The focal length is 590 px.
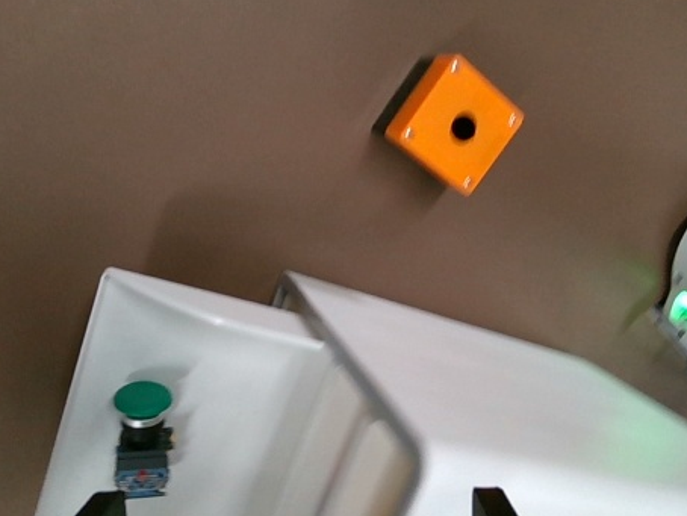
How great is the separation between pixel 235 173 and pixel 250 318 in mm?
150

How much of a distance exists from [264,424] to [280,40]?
305mm

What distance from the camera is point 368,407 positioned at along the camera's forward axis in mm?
302

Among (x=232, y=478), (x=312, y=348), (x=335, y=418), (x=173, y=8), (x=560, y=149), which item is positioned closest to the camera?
(x=335, y=418)

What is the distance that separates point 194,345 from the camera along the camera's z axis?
1.453 feet

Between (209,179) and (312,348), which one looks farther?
(209,179)

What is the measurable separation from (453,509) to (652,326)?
1.675 ft

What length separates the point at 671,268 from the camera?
63.9 centimetres

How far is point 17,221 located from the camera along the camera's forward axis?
435 mm

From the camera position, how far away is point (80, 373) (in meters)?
0.393

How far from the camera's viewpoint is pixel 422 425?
26.3 centimetres

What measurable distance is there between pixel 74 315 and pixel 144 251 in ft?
0.252

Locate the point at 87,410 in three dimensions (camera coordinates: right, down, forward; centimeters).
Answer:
(-18.3, 10.9, 40.9)

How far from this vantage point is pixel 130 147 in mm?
443

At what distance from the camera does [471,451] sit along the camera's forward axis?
0.256 meters

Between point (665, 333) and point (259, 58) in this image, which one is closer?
point (259, 58)

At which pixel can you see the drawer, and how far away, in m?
(94,419), 0.417 m

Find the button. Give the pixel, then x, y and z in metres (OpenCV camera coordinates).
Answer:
[139,425], at (-0.146, 0.121, 0.412)

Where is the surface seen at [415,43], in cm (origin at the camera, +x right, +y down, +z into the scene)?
(5.8, -17.3, 48.1)
